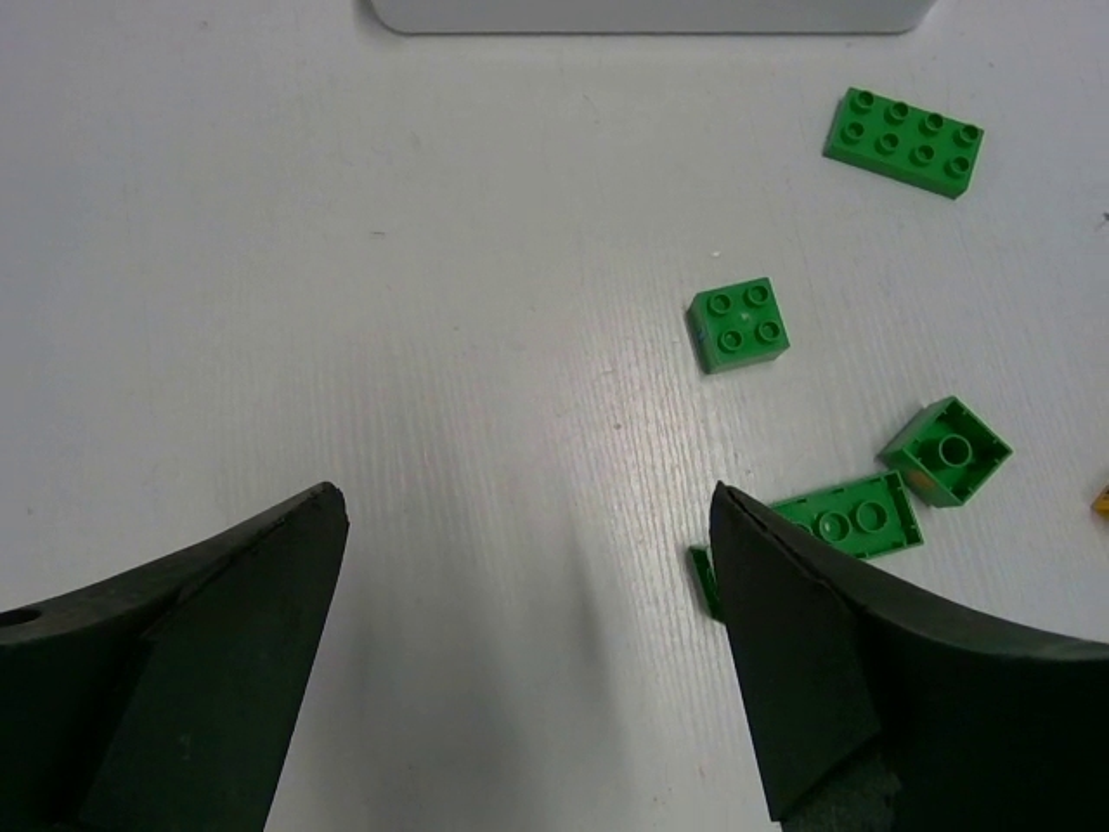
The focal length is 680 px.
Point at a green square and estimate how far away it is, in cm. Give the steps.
Position in the image: (737, 328)
Edge pixels: (693, 336), (779, 315)
Size in the image = sqrt((779 - 693)^2 + (336 - 315)^2) = 89 px
True size: about 3.6 cm
Distance from the camera = focal length * true size / size in the image = 680 * 3.6 / 89 = 27.5 cm
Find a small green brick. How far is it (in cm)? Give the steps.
Position in the image: (922, 148)
Edge pixels: (835, 119), (973, 165)
Size in the image = sqrt((973 - 835)^2 + (165 - 119)^2) = 145 px
True size: about 6.3 cm
Distance from the camera = focal length * true size / size in the image = 680 * 6.3 / 145 = 29.5 cm
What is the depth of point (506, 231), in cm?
30.7
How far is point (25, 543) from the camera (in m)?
0.287
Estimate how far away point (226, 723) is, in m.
0.097
